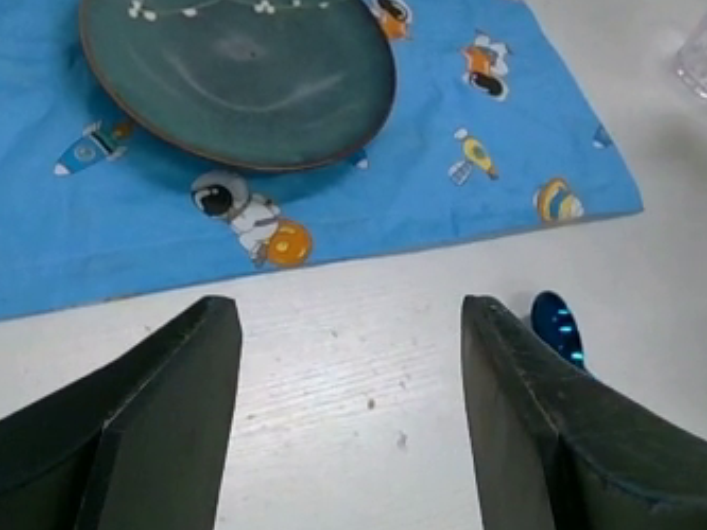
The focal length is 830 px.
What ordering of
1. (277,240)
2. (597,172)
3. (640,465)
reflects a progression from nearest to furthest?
(640,465), (277,240), (597,172)

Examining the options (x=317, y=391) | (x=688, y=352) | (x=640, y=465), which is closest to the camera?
(x=640, y=465)

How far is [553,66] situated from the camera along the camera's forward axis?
0.688m

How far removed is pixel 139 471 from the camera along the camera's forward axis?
92 mm

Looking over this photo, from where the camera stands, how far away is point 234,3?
587 mm

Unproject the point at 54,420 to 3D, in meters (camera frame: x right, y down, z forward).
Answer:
(-0.032, 0.017, 0.090)

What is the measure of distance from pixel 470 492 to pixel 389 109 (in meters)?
0.255

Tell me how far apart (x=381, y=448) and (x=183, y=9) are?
32.4 cm

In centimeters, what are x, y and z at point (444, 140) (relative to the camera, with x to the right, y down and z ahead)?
(6.6, -9.1, 59.9)

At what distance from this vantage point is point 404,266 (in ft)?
1.749

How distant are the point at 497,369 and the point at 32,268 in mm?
391

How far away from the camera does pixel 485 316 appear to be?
0.129 m

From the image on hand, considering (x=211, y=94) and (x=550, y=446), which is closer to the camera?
(x=550, y=446)

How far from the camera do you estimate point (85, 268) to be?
45.9 centimetres

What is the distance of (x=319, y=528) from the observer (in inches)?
17.08

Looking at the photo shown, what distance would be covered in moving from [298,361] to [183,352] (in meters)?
0.365

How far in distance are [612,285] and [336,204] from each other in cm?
20.8

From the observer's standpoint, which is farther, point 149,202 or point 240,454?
point 149,202

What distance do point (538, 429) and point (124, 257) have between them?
41.2 cm

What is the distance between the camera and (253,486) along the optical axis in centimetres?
43.3

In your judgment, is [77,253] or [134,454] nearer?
[134,454]

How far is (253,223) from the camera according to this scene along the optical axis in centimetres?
50.9

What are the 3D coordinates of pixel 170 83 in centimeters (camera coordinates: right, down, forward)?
(-11.7, -11.7, 53.1)
